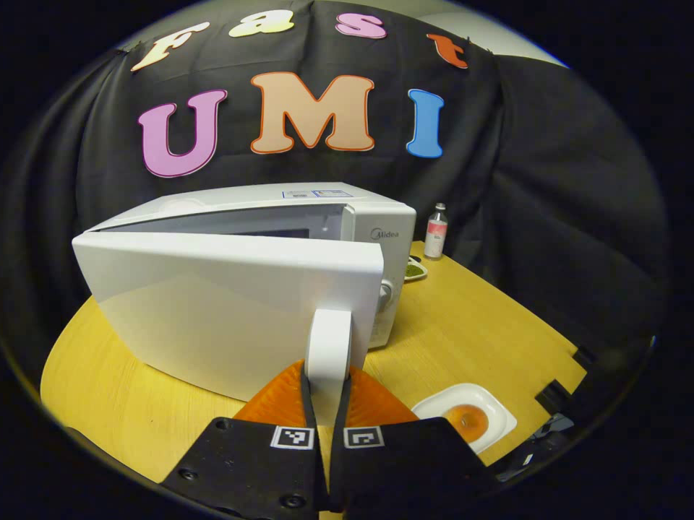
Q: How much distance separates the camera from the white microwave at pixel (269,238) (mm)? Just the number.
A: 135
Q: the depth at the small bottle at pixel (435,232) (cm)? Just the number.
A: 61.6
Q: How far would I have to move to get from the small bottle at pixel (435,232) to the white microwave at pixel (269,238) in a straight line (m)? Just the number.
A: 0.571
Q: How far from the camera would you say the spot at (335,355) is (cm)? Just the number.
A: 11.0
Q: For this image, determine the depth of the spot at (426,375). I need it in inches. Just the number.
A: 11.1
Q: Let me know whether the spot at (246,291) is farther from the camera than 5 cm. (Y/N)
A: Y
